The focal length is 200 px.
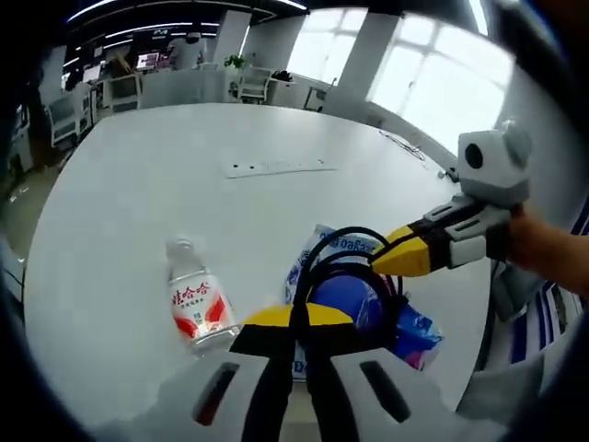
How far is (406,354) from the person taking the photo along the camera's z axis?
0.157m

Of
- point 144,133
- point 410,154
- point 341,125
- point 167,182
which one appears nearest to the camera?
point 167,182

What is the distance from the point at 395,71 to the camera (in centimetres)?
184.4

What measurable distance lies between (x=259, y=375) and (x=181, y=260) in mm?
144

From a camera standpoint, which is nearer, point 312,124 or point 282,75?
point 312,124

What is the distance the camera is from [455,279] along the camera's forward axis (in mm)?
319

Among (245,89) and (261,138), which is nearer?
(261,138)

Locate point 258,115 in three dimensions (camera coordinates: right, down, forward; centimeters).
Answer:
(-16.3, -40.4, 66.8)

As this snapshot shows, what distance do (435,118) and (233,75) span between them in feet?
9.680

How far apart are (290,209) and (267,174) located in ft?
0.340

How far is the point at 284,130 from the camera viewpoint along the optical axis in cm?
60.7

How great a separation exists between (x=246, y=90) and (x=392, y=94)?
7.145 feet

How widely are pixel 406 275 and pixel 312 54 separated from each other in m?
4.305

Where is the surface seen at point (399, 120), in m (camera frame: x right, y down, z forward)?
(1.307, -1.296, 2.053)

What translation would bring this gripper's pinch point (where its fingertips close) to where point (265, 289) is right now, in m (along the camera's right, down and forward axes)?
(-0.036, 0.029, 0.082)

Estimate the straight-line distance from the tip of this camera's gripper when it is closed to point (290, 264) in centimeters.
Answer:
11.7

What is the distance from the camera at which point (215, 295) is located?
0.135 metres

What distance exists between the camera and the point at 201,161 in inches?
13.51

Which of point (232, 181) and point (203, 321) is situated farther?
point (232, 181)

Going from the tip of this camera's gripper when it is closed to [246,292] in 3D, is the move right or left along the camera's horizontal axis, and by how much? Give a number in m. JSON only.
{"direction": "left", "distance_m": 0.056}

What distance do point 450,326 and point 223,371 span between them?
14.53 inches

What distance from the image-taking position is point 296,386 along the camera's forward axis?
0.428 feet

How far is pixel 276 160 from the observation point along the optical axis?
42.7cm

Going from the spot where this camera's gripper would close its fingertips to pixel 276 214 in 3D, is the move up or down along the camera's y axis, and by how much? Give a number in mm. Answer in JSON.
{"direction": "up", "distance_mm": 59}

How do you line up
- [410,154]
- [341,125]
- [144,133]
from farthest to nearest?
[410,154], [341,125], [144,133]

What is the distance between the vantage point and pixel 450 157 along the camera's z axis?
5.411ft

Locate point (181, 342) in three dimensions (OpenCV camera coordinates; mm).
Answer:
(-113, 118, 132)
